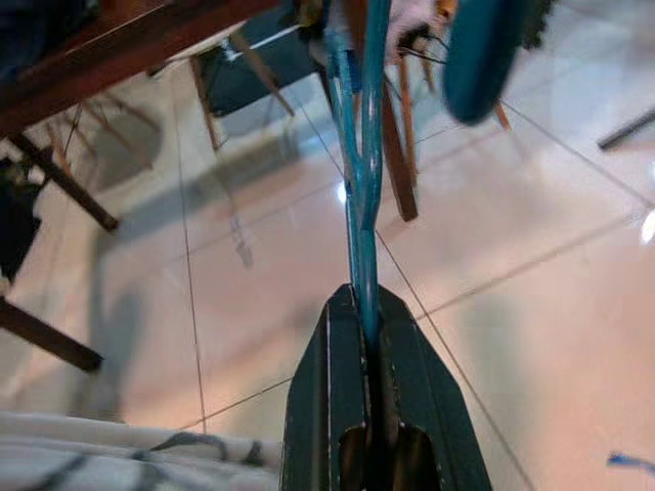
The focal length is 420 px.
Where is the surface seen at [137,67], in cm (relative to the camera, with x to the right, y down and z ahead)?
(-31.9, -28.7, 69.6)

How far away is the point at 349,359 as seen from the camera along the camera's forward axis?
0.075 m

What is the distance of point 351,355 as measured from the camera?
0.076 meters

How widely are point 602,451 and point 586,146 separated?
0.746 metres

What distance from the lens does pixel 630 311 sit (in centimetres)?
79.5

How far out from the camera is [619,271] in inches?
33.25

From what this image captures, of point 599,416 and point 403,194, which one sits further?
point 403,194

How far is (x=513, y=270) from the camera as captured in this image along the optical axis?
918mm

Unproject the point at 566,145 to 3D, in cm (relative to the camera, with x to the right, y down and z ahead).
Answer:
(63.1, -24.7, 110.5)

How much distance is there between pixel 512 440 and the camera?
0.721 m

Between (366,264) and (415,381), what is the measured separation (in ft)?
0.090

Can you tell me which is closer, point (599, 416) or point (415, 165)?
point (599, 416)

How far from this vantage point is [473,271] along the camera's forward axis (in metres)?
0.948

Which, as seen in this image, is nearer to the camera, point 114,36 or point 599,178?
point 114,36

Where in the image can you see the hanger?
(358, 205)

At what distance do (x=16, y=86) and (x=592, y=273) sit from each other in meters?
1.099

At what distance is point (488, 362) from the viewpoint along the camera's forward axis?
2.663 ft

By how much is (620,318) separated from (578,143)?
51.2cm
